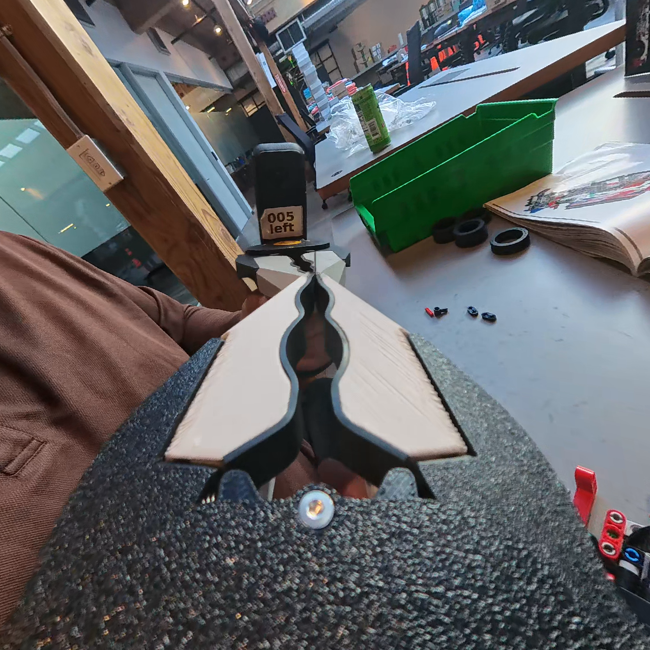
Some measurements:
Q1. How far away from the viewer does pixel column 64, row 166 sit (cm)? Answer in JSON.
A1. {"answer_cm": 238.9}

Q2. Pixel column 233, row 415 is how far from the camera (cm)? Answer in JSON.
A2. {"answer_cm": 7.3}

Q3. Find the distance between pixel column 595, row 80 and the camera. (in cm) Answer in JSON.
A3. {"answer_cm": 67.1}

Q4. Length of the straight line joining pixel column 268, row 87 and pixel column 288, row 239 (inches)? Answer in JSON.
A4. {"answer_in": 213.2}

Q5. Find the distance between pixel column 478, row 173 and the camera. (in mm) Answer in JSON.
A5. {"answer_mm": 462}

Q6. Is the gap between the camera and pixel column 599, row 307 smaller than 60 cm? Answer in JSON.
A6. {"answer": true}

